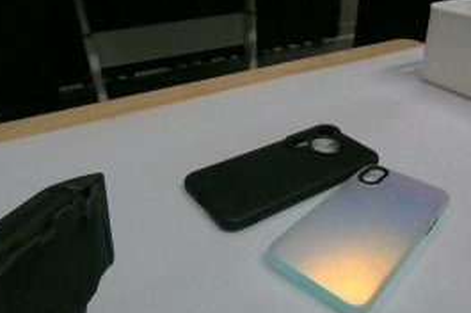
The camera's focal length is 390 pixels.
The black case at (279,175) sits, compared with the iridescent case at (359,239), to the left in the photo.
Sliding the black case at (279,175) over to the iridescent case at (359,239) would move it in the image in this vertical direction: down.
